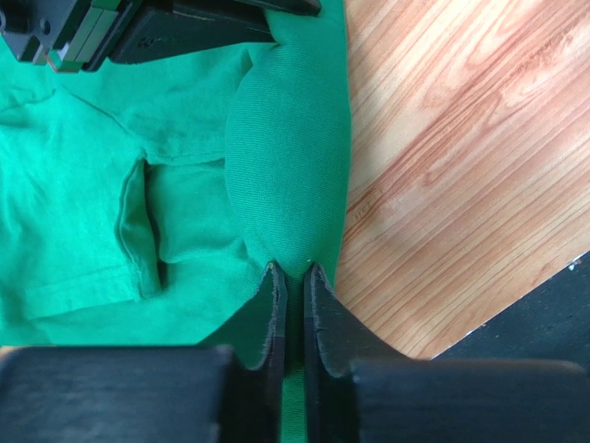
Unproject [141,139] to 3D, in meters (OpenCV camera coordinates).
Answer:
(-0.078, -0.042, 0.203)

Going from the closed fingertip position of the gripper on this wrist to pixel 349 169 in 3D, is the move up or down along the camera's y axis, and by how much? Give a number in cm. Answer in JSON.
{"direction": "up", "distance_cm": 4.1}

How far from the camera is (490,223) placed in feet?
0.469

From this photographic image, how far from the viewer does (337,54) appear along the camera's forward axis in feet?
0.527

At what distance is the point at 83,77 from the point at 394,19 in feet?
0.559

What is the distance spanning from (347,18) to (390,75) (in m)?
0.035

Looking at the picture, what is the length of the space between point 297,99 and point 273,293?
0.241ft

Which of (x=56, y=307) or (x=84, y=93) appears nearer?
(x=84, y=93)

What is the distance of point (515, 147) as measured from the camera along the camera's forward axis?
0.457 feet

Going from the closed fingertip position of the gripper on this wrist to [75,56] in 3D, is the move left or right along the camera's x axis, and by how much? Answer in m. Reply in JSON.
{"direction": "left", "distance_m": 0.060}

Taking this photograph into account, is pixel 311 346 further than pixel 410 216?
No

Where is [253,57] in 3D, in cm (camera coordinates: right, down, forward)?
(-1.7, -6.7, 16.4)

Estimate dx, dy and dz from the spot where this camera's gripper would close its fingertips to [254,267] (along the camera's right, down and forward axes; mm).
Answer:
(-19, 0, 33)

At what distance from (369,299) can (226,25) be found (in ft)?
0.382

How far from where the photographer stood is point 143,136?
0.202 meters

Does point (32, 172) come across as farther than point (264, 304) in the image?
Yes

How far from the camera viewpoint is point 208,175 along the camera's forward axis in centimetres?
19.7

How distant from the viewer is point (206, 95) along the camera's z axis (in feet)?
0.635

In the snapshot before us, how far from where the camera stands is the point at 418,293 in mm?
156

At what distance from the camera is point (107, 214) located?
22.2 cm

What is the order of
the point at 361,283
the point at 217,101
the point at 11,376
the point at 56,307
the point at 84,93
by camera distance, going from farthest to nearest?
the point at 56,307 > the point at 84,93 > the point at 217,101 > the point at 361,283 > the point at 11,376

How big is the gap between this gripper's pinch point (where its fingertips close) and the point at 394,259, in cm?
4.1

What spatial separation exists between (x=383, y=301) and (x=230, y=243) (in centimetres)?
7.5

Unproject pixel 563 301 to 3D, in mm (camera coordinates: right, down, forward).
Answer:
(99, 29, 143)

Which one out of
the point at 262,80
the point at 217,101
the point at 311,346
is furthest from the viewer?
the point at 217,101

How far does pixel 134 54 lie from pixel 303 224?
0.245 ft

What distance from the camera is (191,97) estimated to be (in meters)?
0.197
